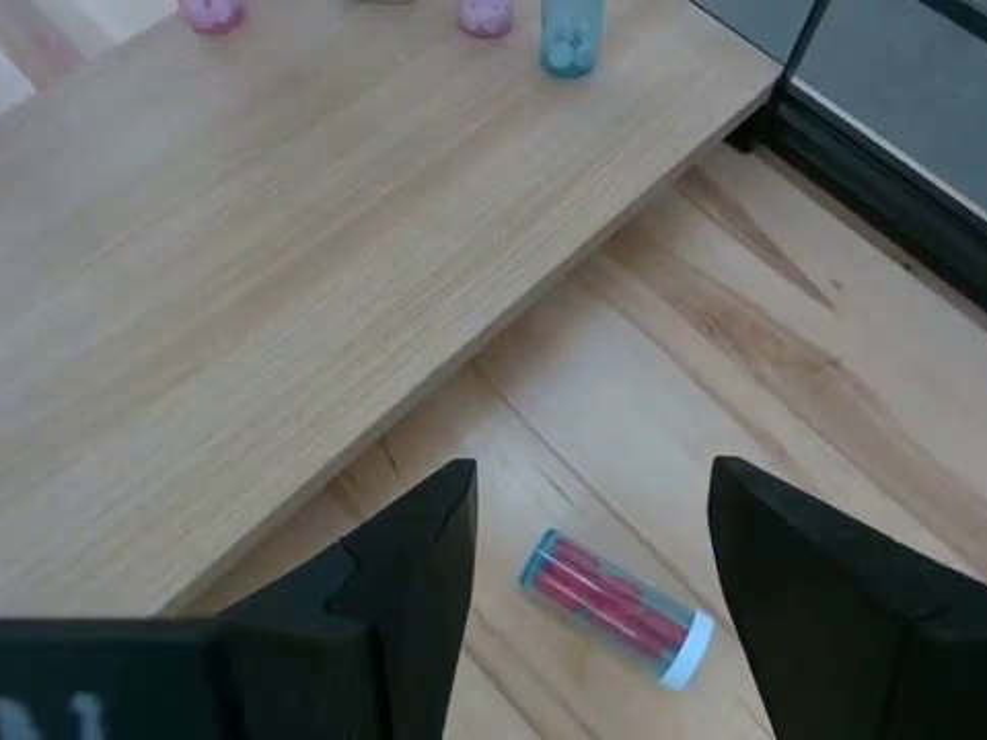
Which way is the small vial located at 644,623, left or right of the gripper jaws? Right.
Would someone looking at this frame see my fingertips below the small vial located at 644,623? No.
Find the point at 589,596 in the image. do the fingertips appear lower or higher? Higher.
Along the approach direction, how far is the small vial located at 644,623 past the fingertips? 8.0 cm.
